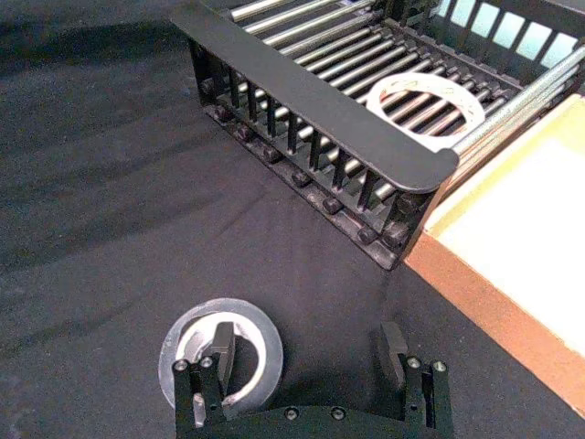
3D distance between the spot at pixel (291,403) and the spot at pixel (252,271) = 80 millimeters.
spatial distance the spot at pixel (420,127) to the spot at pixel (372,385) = 216 millimeters.
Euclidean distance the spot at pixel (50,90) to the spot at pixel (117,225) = 187 millimeters.
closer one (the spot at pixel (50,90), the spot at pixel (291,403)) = The spot at pixel (291,403).
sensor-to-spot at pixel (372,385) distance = 188 millimeters.
